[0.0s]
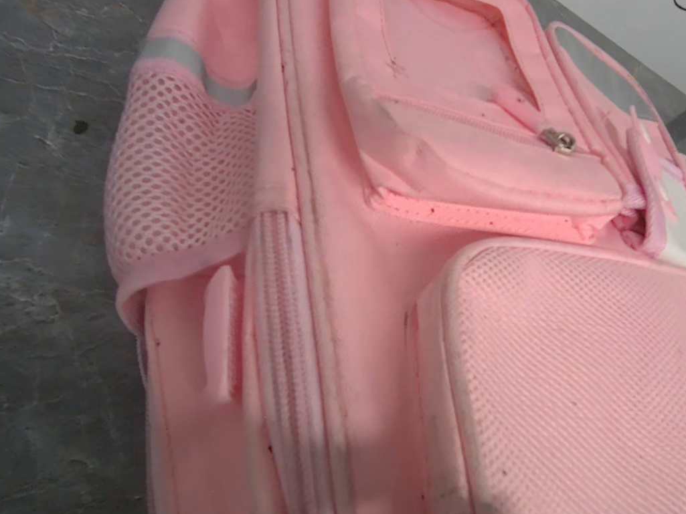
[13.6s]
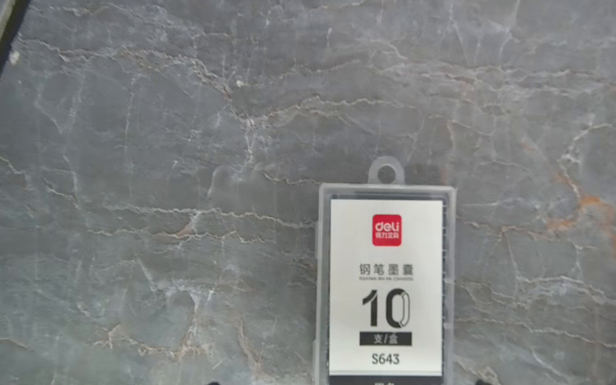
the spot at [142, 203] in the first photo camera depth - 149 mm
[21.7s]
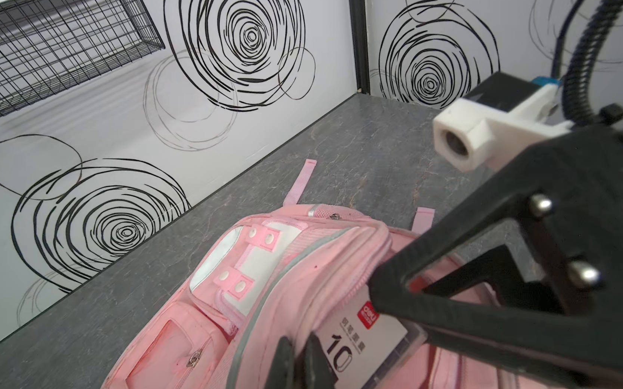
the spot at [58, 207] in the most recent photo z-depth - 469 mm
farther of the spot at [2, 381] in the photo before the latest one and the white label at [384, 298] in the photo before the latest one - the spot at [2, 381] in the photo before the latest one
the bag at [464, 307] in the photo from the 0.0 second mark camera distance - 113 mm
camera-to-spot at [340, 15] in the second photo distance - 142 mm
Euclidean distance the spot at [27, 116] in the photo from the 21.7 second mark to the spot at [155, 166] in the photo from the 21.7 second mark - 205 mm
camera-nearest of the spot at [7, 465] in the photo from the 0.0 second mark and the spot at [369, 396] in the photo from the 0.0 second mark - the spot at [369, 396] in the photo from the 0.0 second mark
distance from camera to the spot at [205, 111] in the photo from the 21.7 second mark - 573 mm
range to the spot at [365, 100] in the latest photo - 739 mm
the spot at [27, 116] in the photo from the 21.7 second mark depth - 402 mm
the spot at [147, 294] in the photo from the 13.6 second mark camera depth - 140 mm
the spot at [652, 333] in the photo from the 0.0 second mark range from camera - 138 mm
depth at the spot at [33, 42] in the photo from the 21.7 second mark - 362 mm
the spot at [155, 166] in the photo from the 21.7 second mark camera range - 549 mm
